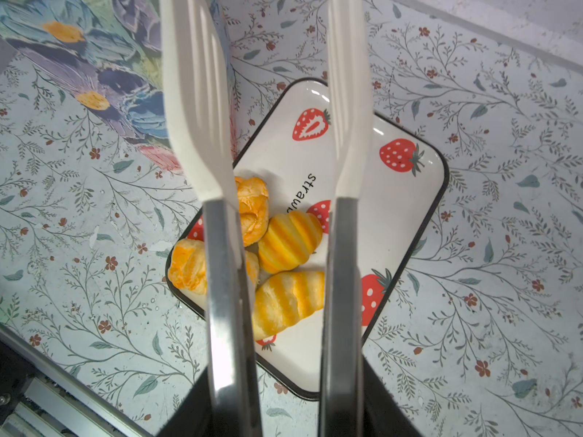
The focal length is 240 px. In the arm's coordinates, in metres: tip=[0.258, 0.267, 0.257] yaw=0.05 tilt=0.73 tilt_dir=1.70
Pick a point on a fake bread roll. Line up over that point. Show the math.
Fake bread roll: pixel (290, 296)
Spot straight below the gripper: (298, 306)
Gap right in the image ≈ -0.010 m
Gap up in the image ≈ 0.009 m
Image right, in the arm's axes = (cos(yaw), sin(yaw)) = (cos(0.05), sin(0.05)) = (0.999, 0.050)
Image up, in the arm's axes = (-sin(yaw), cos(yaw)) = (-0.050, 0.999)
Move = gap right · image right + gap up · image up = -0.010 · (0.999, 0.050) + 0.009 · (-0.050, 0.999) = (-0.010, 0.008) m
Target = tip + move = (0.258, 0.267) + (-0.010, 0.008) = (0.248, 0.275) m
Distance to move = √((-0.010)² + 0.008²) = 0.013 m
Lined up before moving (within 0.02 m)? 0.013 < 0.02, so yes
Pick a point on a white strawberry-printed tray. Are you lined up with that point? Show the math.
White strawberry-printed tray: pixel (288, 155)
Spot straight below the gripper: (298, 306)
Gap right in the image ≈ -0.013 m
Gap up in the image ≈ 0.196 m
Image right, in the arm's axes = (cos(yaw), sin(yaw)) = (cos(0.05), sin(0.05)) = (0.999, 0.050)
Image up, in the arm's axes = (-sin(yaw), cos(yaw)) = (-0.050, 0.999)
Move = gap right · image right + gap up · image up = -0.013 · (0.999, 0.050) + 0.196 · (-0.050, 0.999) = (-0.023, 0.195) m
Target = tip + move = (0.258, 0.267) + (-0.023, 0.195) = (0.235, 0.462) m
Distance to move = √((-0.023)² + 0.195²) = 0.196 m
Lined up (within 0.02 m)? 0.196 ≥ 0.02, so no
